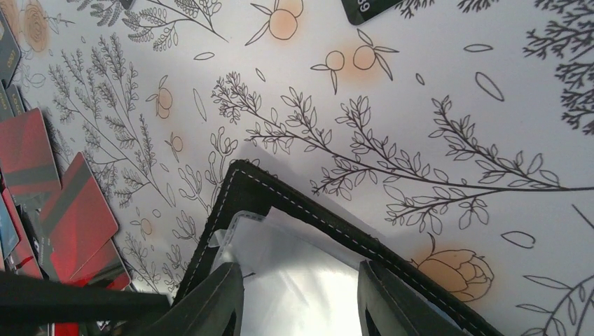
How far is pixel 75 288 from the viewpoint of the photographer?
123mm

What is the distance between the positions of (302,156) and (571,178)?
7.0 cm

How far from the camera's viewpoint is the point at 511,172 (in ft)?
0.24

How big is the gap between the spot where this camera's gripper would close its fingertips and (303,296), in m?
0.02

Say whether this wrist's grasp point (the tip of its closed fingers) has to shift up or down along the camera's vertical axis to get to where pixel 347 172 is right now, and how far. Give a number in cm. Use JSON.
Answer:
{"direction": "up", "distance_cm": 3.3}

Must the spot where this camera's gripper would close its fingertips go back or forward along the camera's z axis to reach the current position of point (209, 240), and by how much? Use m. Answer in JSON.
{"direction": "forward", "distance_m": 0.033}

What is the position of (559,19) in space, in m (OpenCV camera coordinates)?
(0.056, -0.032, 0.064)

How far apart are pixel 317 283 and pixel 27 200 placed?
0.25 metres

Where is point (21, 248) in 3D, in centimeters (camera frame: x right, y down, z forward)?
(-23.0, 6.5, 24.8)

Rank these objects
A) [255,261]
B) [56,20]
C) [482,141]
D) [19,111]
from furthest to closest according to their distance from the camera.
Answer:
[19,111] → [56,20] → [255,261] → [482,141]

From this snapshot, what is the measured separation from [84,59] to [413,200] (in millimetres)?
176

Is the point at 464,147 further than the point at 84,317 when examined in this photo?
No

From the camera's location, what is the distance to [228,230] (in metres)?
0.12

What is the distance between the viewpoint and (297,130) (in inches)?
3.99

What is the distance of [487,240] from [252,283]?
0.08 m

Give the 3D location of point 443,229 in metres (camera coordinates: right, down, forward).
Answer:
(0.041, 0.016, 0.084)

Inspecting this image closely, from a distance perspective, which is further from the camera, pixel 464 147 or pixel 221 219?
pixel 221 219

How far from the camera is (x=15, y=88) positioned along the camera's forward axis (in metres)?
0.20

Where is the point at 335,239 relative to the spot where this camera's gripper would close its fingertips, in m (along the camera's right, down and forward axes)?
(0.010, -0.012, 0.003)

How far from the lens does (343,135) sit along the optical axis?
0.09m

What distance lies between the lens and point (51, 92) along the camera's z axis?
0.18 metres

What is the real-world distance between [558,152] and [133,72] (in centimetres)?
15.9

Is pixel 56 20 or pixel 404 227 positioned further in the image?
pixel 56 20

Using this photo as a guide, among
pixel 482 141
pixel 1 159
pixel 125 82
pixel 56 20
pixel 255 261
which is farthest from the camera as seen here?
pixel 1 159

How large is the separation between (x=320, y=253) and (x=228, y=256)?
0.04 meters

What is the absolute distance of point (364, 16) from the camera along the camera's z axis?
0.275ft

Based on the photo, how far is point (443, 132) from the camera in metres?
0.08
